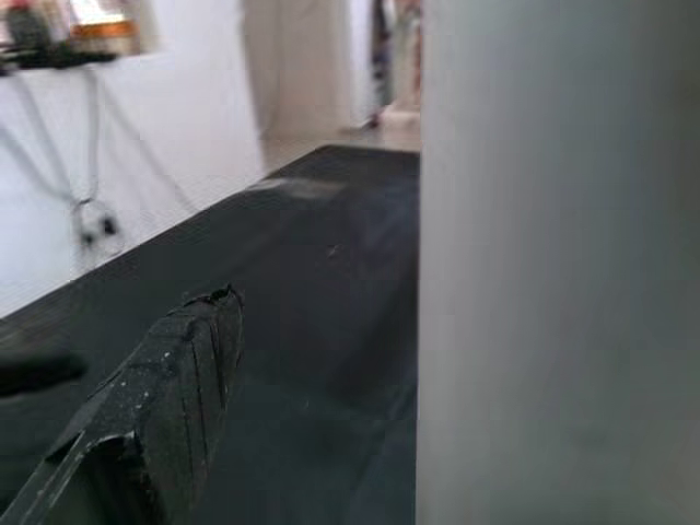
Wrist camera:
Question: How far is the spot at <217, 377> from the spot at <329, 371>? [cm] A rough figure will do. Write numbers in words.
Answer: twenty-six centimetres

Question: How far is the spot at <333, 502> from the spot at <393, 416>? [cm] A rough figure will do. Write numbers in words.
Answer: seven centimetres

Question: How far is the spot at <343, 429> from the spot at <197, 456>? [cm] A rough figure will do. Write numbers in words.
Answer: twenty-three centimetres

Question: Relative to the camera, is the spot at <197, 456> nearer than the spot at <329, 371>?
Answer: yes

